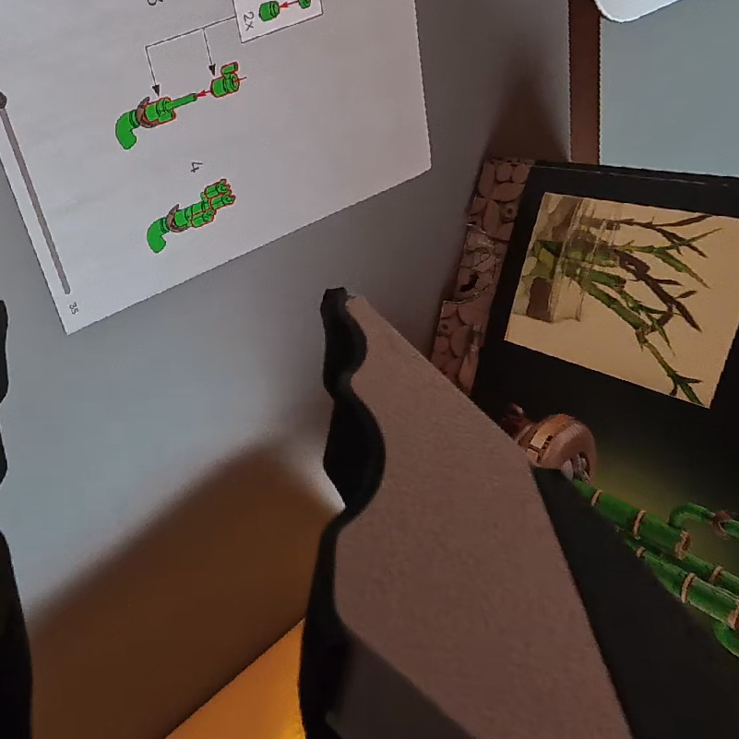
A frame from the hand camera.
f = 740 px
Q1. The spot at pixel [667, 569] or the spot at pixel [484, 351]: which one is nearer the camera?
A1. spot at pixel [667, 569]

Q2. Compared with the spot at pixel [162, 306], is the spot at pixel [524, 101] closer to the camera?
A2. No

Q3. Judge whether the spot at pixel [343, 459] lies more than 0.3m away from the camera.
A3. No

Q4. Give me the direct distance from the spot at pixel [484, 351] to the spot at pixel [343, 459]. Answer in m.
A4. 0.254

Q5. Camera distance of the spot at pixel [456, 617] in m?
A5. 0.078

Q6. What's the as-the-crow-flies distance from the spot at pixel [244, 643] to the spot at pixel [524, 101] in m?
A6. 0.286

